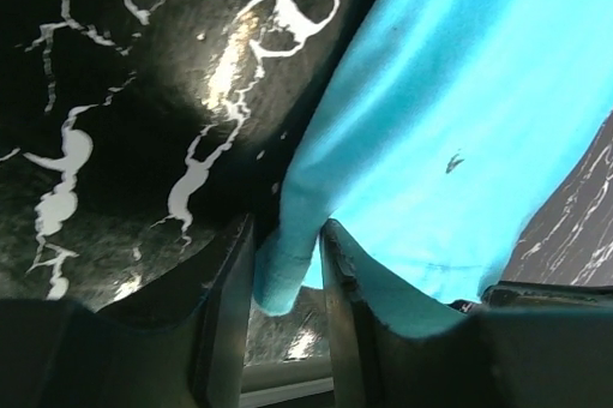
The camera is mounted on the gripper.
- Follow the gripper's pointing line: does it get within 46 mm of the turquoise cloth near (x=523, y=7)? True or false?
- False
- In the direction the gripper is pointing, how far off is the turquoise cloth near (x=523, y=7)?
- 70 mm
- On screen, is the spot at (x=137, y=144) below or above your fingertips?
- Above
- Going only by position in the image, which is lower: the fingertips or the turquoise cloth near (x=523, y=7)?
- The fingertips
